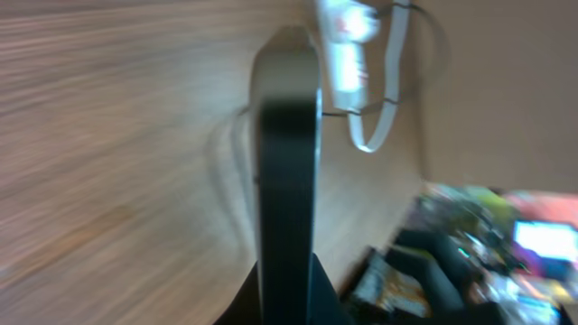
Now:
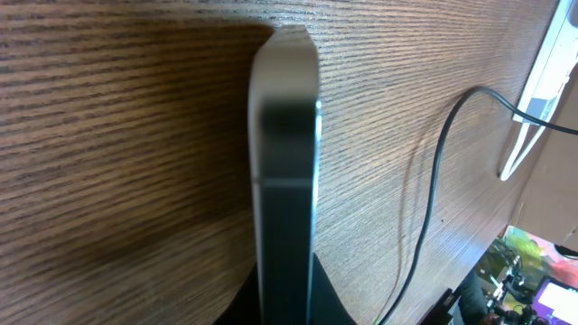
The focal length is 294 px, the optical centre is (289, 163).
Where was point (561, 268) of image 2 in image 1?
[524, 208]
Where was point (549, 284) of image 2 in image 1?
[518, 225]
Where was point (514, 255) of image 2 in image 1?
[482, 210]
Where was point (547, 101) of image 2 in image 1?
[351, 90]
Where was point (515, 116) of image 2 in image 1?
[341, 105]
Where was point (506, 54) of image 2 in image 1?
hidden
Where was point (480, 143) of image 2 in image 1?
hidden
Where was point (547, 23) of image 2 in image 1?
[327, 43]
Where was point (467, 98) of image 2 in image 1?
hidden
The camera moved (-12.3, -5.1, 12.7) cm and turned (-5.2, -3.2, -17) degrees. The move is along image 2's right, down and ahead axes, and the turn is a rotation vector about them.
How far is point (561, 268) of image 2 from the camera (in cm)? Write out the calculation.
Match in image 1: (524, 208)
Lens distortion: small
Without the rotation = (524, 208) rotated by (5.2, 3.2, 17) degrees = (526, 253)
Disparity in x = 526 − 561 = -35 px
Pixels from centre = 526 − 289 = 237 px
Depth = (focal length × move right − pixels from centre × move ahead) / disparity = (294 × (-12.3) − 237 × 12.7) / (-35) = (-3616.2 − 3009.9) / (-35) = -6626.1 / (-35) = 189.3 cm
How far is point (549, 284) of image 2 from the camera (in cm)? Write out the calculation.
Match in image 1: (518, 225)
Lens distortion: small
Without the rotation = (518, 225) rotated by (5.2, 3.2, 17) degrees = (514, 267)
Disparity in x = 514 − 549 = -35 px
Pixels from centre = 514 − 289 = 225 px
Depth = (focal length × move right − pixels from centre × move ahead) / disparity = (294 × (-12.3) − 225 × 12.7) / (-35) = (-3616.2 − 2857.5) / (-35) = -6473.7 / (-35) = 185.0 cm
